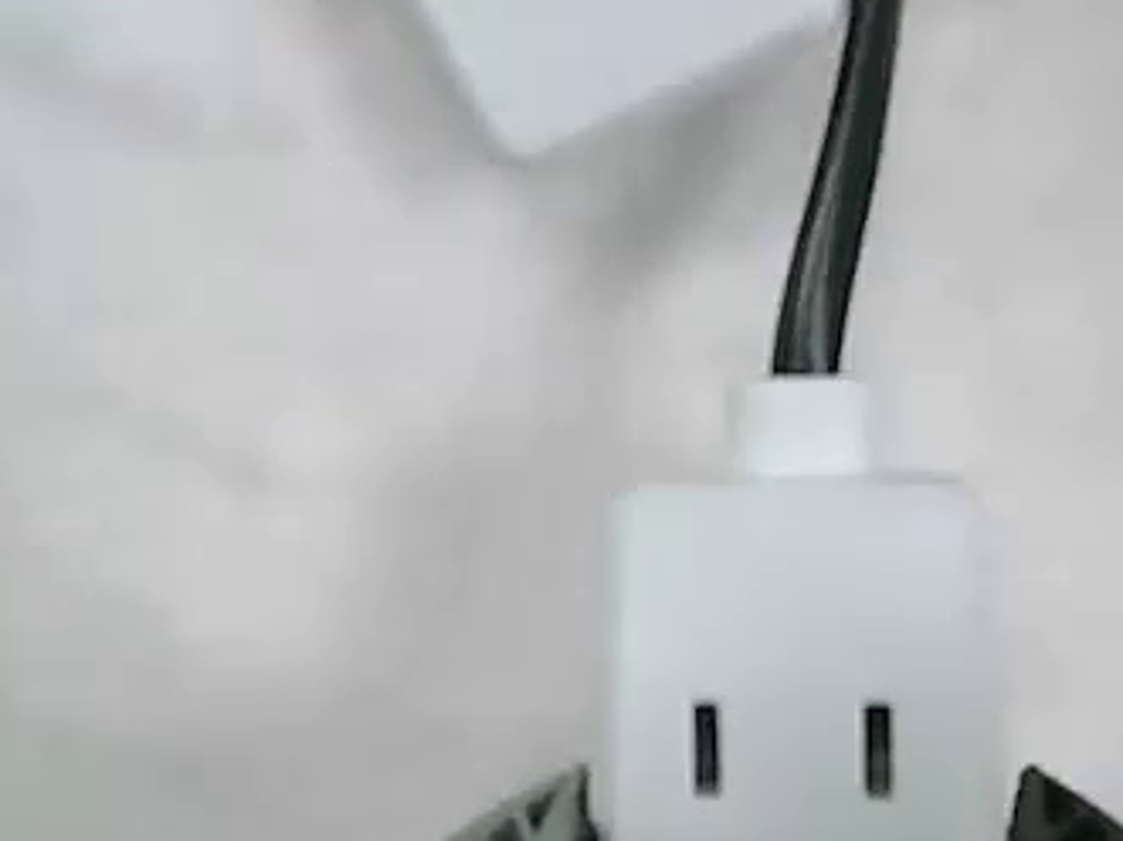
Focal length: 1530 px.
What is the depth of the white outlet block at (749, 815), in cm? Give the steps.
True span ≈ 2.9 cm
Endpoints: (608, 815), (1005, 815)
Span in the image = 1005 − 608 = 397 px
Depth = focal length × true span / span in the image = 1530 × 2.9 / 397 = 11.2 cm
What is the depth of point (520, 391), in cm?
14.8
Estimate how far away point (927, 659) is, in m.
0.11
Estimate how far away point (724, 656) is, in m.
0.11
